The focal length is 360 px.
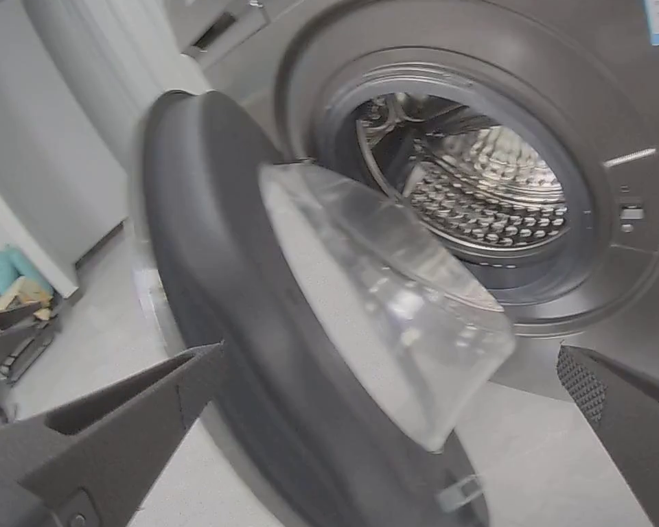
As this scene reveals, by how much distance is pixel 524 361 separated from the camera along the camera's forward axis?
507mm

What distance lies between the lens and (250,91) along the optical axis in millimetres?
413

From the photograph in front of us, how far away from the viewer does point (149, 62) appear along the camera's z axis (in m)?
1.566

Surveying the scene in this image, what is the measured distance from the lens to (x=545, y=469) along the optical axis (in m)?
0.506

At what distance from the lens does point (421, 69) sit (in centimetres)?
24.7

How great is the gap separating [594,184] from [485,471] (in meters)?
0.544

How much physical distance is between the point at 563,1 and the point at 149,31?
182.8 centimetres

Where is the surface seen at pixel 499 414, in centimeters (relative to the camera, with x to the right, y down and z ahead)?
(30.1, 29.4, 61.7)

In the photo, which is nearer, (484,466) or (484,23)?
(484,23)

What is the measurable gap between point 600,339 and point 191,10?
63.3cm

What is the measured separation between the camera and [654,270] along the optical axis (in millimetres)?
240

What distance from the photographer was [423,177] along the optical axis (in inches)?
25.22

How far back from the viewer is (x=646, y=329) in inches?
11.66

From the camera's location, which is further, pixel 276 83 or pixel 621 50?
pixel 276 83

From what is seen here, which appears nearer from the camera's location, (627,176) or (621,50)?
(621,50)

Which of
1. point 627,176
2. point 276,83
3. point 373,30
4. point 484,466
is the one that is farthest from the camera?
point 484,466

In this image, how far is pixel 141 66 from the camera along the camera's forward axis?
166.7 centimetres

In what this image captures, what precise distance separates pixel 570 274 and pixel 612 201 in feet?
0.349

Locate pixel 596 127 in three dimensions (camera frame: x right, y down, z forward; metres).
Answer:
(0.183, -0.085, 0.191)

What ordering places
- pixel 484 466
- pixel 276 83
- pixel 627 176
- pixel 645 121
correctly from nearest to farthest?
pixel 645 121 < pixel 627 176 < pixel 276 83 < pixel 484 466

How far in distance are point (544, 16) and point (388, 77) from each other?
0.143 m

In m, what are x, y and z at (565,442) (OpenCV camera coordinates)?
(0.373, 0.323, 0.511)

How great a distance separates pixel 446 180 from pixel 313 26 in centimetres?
42.3
